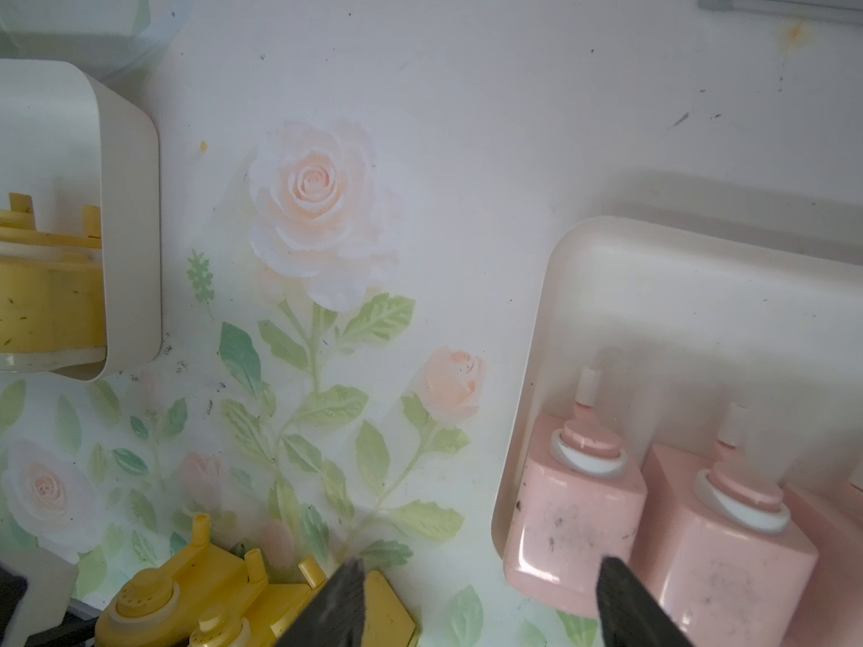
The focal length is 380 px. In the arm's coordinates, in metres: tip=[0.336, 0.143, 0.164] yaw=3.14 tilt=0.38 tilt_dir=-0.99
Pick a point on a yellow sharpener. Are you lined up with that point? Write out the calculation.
Yellow sharpener: pixel (151, 617)
Spot straight below the gripper: (531, 414)
Gap right in the image ≈ -0.229 m
Gap up in the image ≈ -0.122 m
Image right, in the arm's axes = (cos(yaw), sin(yaw)) = (cos(3.14), sin(3.14)) = (-1.000, 0.002)
Image up, in the arm's axes = (-sin(yaw), cos(yaw)) = (-0.002, -1.000)
Move = gap right × image right + gap up × image up = -0.229 × (-1.000, 0.002) + (-0.122) × (-0.002, -1.000) = (0.229, 0.122) m
Goal = tip + move = (0.336, 0.143) + (0.229, 0.122) = (0.565, 0.265) m
Distance to move = √(0.229² + 0.122²) = 0.259 m
Lined up (within 0.02 m)? 0.259 ≥ 0.02, so no
